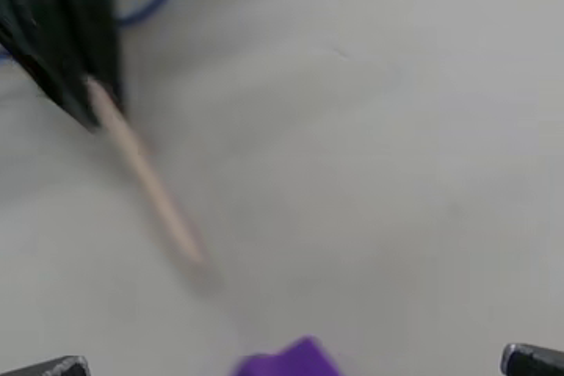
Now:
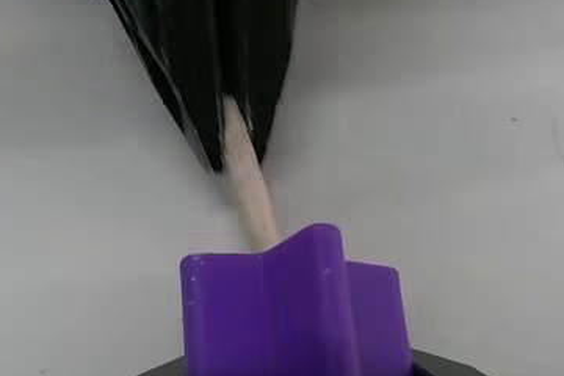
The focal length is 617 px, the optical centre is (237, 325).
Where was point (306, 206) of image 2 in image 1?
[298, 313]
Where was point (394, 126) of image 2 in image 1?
[341, 237]
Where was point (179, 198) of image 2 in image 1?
[208, 333]
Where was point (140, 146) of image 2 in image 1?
[169, 305]
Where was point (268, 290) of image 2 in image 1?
out of view
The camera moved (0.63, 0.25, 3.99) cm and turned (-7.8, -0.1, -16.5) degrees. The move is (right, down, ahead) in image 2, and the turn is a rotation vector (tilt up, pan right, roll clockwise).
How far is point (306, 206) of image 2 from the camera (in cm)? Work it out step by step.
Same point in image 1: (298, 313)
Lens distortion: small
Without the rotation = (298, 313) rotated by (7.8, 0.1, 16.5) degrees = (313, 248)
Parallax in y = 248 − 206 = 42 px
Pixels from centre = 248 − 325 = -77 px
Depth = (focal length × move down − pixels from centre × move ahead) ÷ parallax = (617 × 0.25 − (-77) × 3.99) ÷ 42 = (154.25 − (-307.23)) ÷ 42 = 461.48 ÷ 42 = 11.0 cm
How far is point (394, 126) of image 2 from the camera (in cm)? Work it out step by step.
Same point in image 1: (341, 237)
Lens distortion: small
Without the rotation = (341, 237) rotated by (7.8, 0.1, 16.5) degrees = (378, 185)
Parallax in y = 185 − 126 = 59 px
Pixels from centre = 185 − 325 = -140 px
Depth = (focal length × move down − pixels from centre × move ahead) ÷ parallax = (617 × 0.25 − (-140) × 3.99) ÷ 59 = (154.25 − (-558.6)) ÷ 59 = 712.85 ÷ 59 = 12.1 cm
